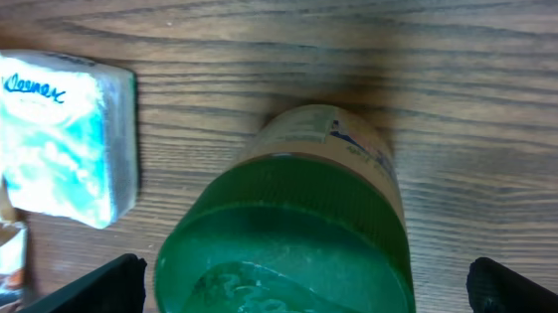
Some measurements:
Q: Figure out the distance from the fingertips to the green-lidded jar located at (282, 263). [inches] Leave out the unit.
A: 1.0
